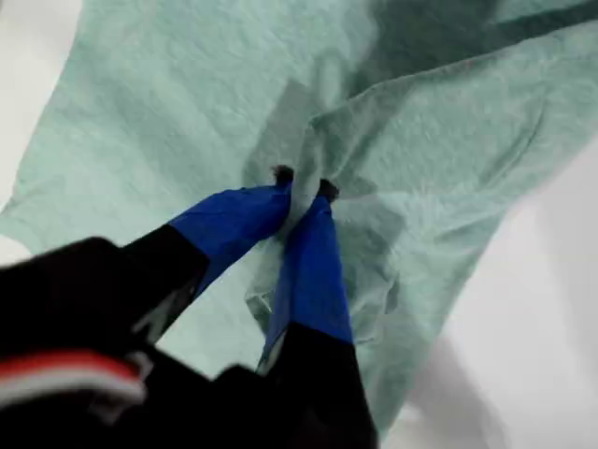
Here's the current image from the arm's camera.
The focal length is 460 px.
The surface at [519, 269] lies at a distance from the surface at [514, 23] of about 94 millimeters.
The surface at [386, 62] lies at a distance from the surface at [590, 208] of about 96 millimeters.
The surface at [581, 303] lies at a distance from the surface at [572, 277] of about 11 millimeters.
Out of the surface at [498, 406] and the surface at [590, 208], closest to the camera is the surface at [590, 208].
